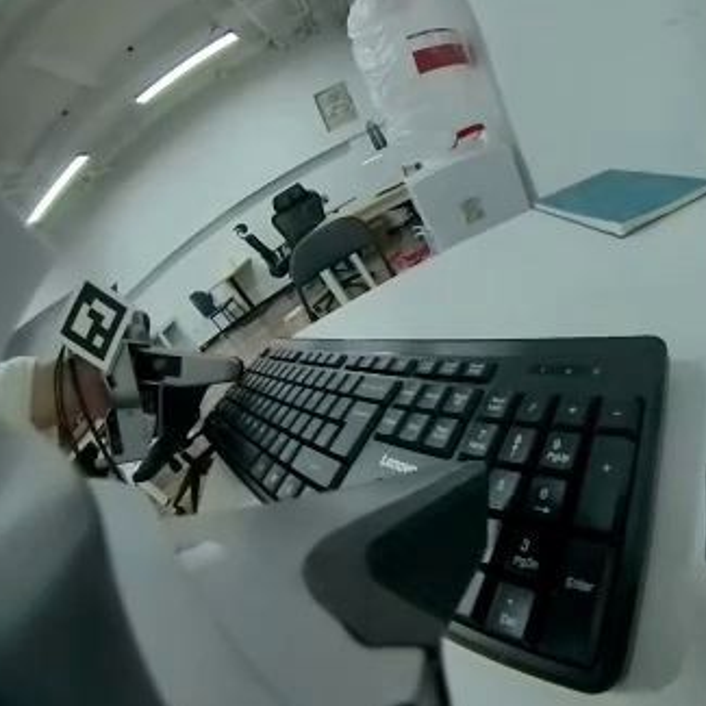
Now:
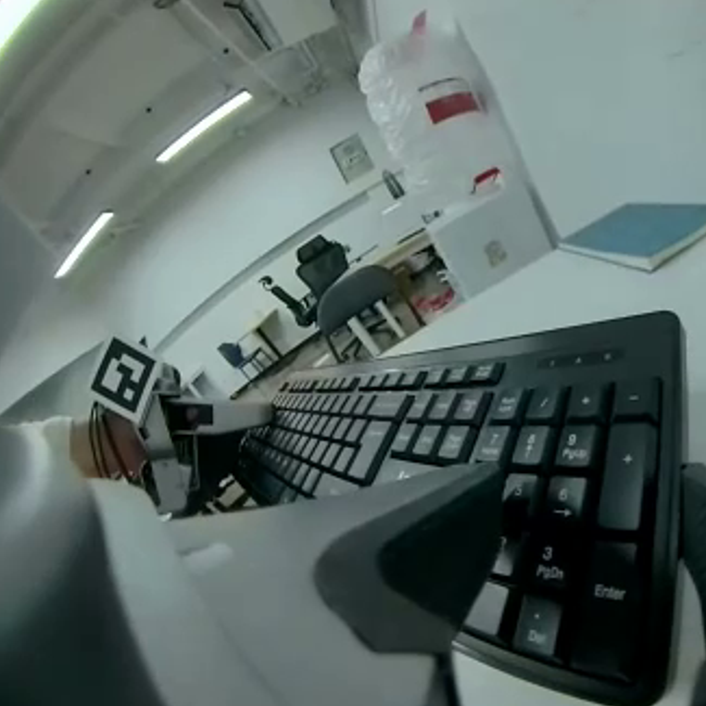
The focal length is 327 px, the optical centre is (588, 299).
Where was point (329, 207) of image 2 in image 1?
[309, 155]
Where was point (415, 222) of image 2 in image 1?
[395, 175]
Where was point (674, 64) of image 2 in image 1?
[669, 30]
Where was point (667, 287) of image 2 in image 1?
[638, 255]
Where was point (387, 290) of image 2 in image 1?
[363, 243]
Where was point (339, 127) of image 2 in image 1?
[326, 73]
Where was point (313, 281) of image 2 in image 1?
[288, 230]
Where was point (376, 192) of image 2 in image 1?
[359, 142]
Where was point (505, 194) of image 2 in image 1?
[487, 151]
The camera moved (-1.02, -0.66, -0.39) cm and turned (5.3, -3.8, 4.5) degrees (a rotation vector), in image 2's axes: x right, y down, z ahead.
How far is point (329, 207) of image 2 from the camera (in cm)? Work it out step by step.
In image 1: (309, 155)
Lens distortion: too large to triangulate
Estimated depth ≈ 385.8 cm
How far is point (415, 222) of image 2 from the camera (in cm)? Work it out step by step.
In image 1: (395, 175)
Lens distortion: too large to triangulate
Estimated depth ≈ 201.8 cm
